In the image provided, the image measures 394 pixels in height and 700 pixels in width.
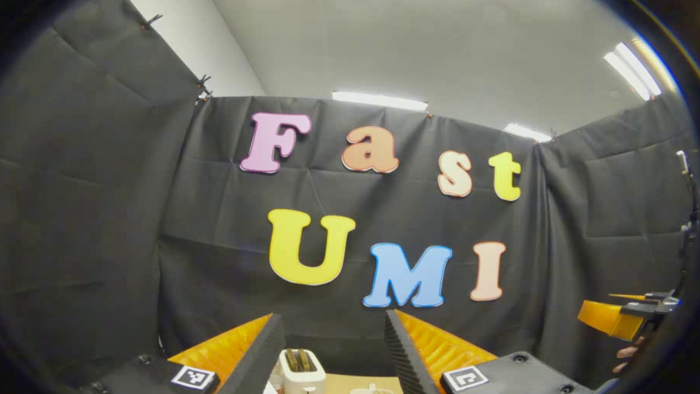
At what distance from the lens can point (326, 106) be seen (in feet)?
3.450

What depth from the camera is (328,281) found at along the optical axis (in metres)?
0.848

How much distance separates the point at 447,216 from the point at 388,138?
1.449ft

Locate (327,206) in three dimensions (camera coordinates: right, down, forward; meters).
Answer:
(-0.085, 0.043, 0.928)

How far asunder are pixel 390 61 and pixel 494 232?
85.61 inches

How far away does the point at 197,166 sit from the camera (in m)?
0.955

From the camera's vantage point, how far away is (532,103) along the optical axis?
2124mm

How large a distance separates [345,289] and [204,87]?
1.422 m

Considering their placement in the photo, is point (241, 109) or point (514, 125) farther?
point (514, 125)

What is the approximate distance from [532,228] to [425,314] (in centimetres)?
70.3

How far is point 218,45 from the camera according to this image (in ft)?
5.541

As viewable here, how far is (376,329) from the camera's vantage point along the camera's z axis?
804mm

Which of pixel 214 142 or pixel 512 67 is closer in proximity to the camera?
pixel 214 142

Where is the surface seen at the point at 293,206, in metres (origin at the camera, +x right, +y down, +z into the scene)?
(-0.219, 0.043, 0.924)

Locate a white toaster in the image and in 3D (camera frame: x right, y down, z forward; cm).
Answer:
(303, 375), at (-13.2, 60.8, 53.6)

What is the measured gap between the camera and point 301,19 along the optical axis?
5.536ft

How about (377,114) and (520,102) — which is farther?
(520,102)

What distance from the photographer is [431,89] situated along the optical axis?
251.8 centimetres
